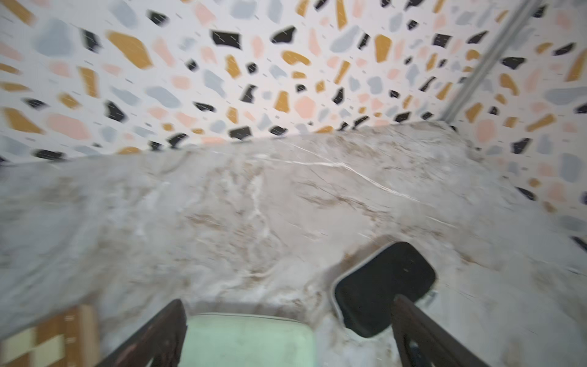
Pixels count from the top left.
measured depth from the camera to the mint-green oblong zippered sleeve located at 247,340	253 millimetres.
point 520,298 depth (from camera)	356 millimetres.
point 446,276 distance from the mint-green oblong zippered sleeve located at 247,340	351 millimetres.
